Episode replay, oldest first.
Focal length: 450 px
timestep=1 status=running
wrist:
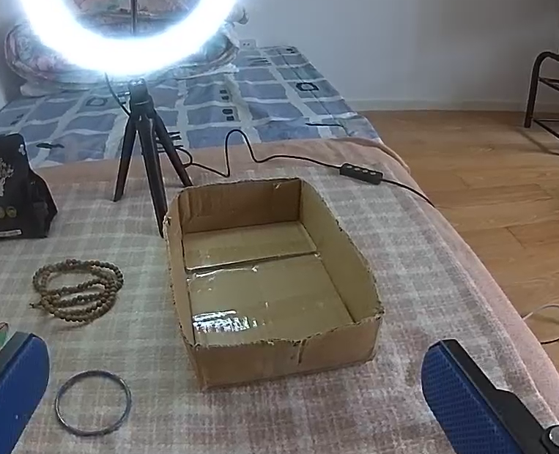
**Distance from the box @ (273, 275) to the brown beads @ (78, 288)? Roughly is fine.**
About 23 cm

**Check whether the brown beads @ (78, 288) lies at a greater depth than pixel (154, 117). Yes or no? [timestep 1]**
No

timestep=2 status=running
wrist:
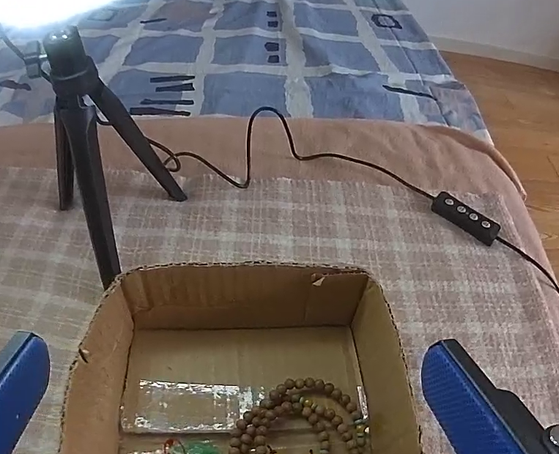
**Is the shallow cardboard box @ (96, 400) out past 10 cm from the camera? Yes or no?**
Yes

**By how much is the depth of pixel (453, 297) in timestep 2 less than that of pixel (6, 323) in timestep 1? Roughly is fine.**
8 cm

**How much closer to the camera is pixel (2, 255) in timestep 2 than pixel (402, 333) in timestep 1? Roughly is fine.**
9 cm

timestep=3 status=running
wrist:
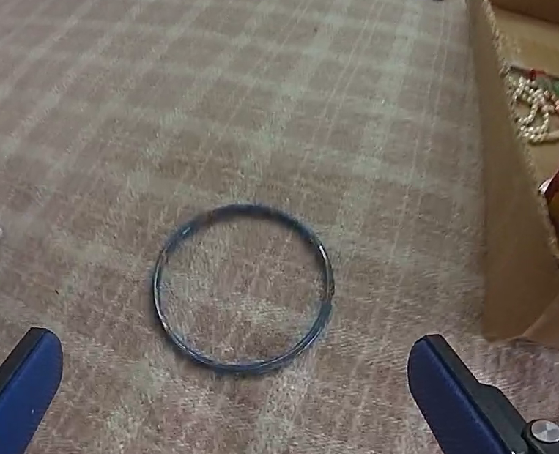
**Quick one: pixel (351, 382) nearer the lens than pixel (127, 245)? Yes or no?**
Yes

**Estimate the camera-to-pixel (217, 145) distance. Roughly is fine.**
About 21 cm

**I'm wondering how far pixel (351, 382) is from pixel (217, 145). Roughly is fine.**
About 13 cm

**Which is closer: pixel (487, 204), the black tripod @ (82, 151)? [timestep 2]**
The black tripod @ (82, 151)

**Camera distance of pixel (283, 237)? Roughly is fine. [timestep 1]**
About 57 cm

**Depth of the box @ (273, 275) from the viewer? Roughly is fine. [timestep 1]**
About 50 cm

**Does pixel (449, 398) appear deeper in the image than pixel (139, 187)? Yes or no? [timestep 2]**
No

